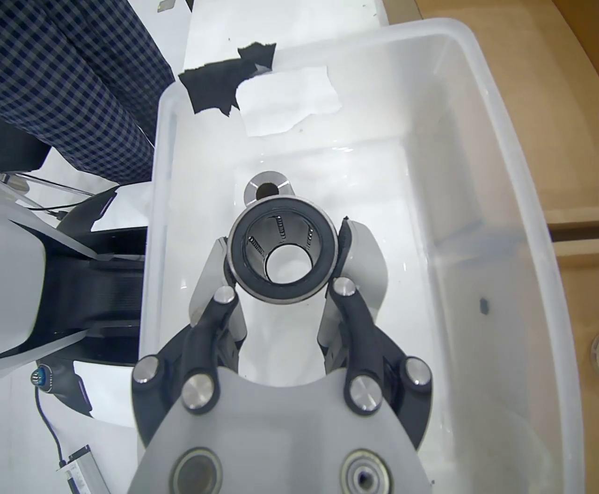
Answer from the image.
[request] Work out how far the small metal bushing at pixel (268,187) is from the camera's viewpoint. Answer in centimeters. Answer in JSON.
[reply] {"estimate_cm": 17.0}
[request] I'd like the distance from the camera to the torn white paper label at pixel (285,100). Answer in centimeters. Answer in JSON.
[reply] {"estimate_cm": 16.0}
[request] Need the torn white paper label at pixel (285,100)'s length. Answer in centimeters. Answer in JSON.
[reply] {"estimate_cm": 7.0}
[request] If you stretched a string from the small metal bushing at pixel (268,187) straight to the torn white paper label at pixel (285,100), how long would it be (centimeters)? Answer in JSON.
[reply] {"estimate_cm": 6.5}
